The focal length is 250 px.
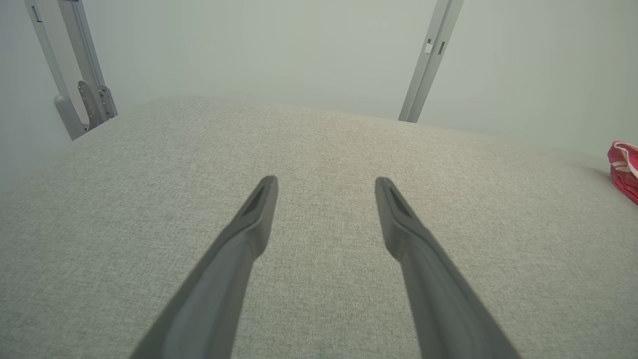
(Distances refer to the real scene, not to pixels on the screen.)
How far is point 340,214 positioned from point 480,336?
0.195 m

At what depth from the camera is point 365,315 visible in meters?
0.178

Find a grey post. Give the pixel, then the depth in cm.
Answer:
(428, 60), 71.8 cm

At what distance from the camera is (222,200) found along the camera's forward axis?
0.241 metres

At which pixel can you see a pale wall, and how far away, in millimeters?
[249,50], 711 millimeters

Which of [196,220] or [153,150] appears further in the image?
[153,150]

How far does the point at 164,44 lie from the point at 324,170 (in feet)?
2.391

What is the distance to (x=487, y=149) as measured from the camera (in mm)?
423

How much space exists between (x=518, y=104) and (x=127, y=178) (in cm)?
104.2

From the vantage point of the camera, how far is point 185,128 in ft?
1.141

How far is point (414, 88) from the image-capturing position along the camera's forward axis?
2.502ft

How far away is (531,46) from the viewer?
2.250 ft

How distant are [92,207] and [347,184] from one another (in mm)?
253

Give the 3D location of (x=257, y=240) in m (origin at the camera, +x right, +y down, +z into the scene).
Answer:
(-0.021, 0.023, 0.081)

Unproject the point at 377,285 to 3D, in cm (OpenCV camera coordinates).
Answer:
(4.7, 9.3, 19.5)

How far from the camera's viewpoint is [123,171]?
10.23 inches

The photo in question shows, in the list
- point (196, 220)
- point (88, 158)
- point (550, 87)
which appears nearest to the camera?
point (196, 220)

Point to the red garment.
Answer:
(622, 167)

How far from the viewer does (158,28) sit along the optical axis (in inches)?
26.83

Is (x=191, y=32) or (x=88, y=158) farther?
(x=191, y=32)
